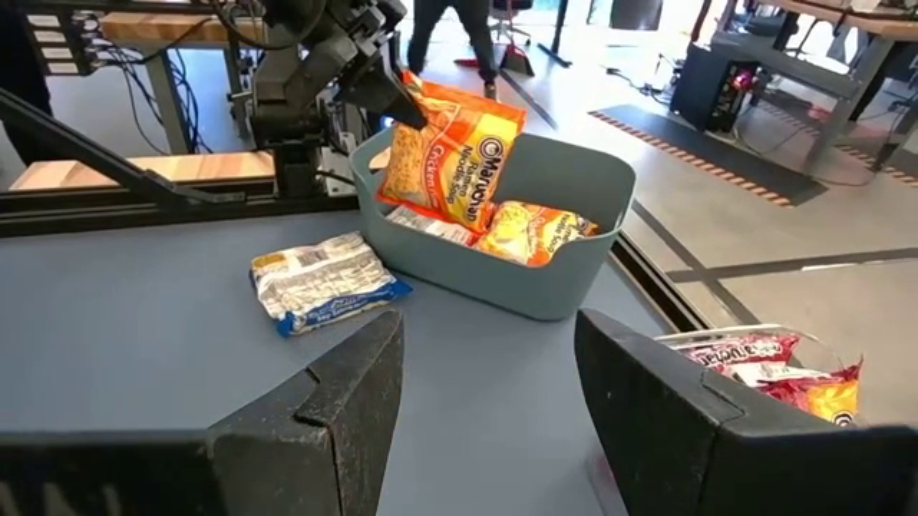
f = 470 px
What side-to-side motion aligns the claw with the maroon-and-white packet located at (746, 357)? Right: 0.173 metres.
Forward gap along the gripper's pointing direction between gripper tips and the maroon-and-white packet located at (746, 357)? Around 0.157 metres.
